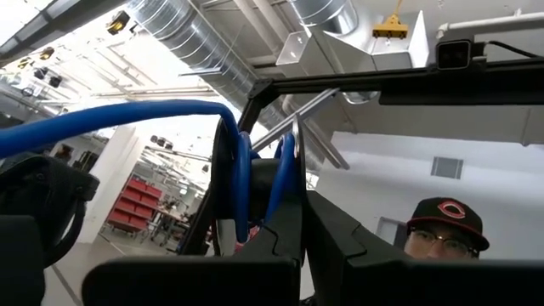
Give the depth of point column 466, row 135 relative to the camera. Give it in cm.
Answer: 317.8 cm
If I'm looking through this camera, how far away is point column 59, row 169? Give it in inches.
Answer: 8.2 in
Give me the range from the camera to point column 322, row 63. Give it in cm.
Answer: 189.8 cm
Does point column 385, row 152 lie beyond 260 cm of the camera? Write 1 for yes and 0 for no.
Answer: 1
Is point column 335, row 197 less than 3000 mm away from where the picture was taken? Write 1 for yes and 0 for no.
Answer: 0
